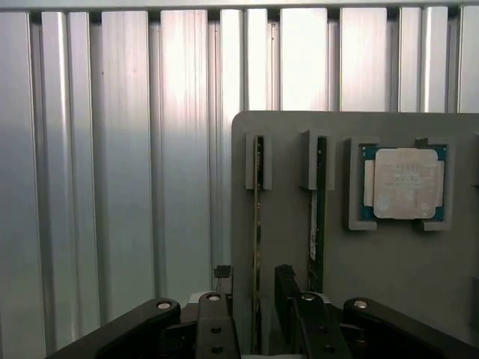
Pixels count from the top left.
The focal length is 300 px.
How far into the scene is the square processor chip, counting from the camera? No need to be exact. Tell me briefly.
Answer: Approximately 18 centimetres.
Looking at the picture, what's the actual width of the square processor chip? No need to be exact. Answer in a sentence.
Answer: I'd put it at 4 centimetres.
Say the depth of the ram. No need to be exact. Tell me briefly.
Answer: Roughly 18 centimetres from the viewpoint.
